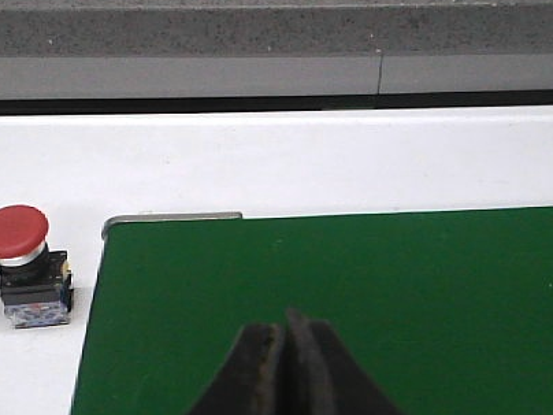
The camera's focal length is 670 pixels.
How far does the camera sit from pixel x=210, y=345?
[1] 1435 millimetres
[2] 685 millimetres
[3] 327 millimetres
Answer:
3
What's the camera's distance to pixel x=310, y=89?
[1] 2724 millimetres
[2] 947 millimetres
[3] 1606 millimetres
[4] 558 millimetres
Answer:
4
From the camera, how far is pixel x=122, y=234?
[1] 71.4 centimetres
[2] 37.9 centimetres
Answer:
2
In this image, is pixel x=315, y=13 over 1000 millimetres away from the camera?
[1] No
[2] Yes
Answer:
1
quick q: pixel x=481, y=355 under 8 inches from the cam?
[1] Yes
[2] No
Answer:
2
